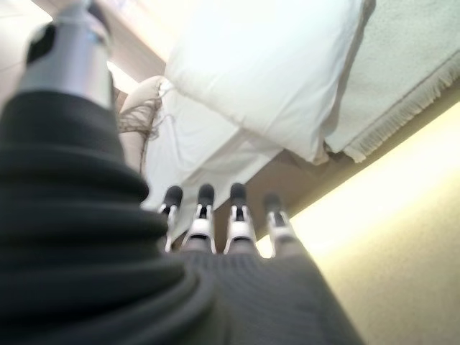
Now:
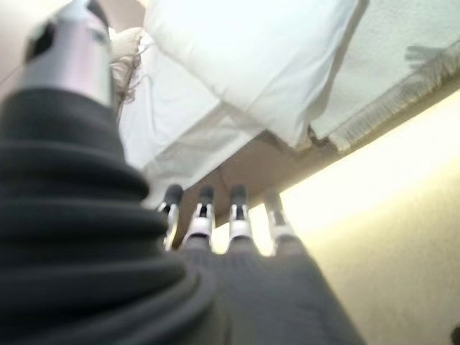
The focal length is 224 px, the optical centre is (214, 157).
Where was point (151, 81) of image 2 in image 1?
[173, 119]
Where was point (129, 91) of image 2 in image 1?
[153, 129]
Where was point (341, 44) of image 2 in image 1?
[343, 71]
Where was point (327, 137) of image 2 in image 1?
[342, 151]
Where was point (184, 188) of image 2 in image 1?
hidden
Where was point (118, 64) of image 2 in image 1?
[143, 107]
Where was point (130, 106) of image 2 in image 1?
[155, 142]
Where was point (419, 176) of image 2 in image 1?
[439, 184]
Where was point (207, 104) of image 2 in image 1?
[227, 132]
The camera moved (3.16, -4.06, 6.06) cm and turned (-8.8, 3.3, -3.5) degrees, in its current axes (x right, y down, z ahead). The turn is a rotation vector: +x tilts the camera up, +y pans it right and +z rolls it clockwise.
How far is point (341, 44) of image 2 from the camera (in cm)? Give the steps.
Same point in image 1: (343, 71)
Lens distortion: too large to triangulate
Depth by eye ≈ 51.4 cm
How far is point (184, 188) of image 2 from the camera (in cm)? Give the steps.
Same point in image 1: hidden, so can't triangulate
Depth by eye ≈ 83.2 cm
